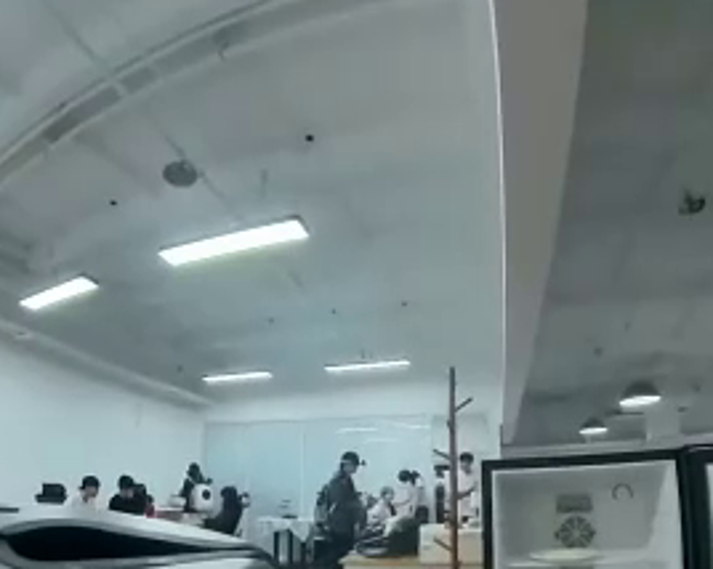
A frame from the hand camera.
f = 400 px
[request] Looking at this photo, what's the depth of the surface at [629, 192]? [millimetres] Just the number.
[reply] 2792
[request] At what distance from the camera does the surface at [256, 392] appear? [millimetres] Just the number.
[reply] 6141
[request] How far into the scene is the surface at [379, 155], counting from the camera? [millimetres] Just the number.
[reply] 2967
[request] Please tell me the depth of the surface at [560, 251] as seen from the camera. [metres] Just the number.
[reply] 3.471
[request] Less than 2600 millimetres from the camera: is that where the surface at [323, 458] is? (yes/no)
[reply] no
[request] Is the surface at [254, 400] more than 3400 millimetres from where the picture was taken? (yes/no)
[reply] yes
